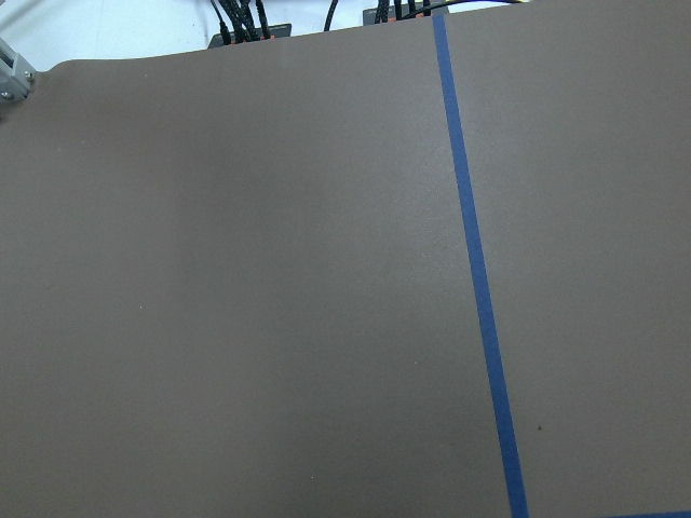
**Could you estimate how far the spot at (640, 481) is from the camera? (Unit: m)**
0.295 m

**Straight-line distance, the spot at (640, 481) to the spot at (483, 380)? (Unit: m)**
0.105 m

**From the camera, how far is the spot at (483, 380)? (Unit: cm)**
32.5 cm

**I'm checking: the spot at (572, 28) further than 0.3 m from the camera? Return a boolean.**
True

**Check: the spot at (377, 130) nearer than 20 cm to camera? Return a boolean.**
False

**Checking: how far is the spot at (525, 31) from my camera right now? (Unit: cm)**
41.6 cm

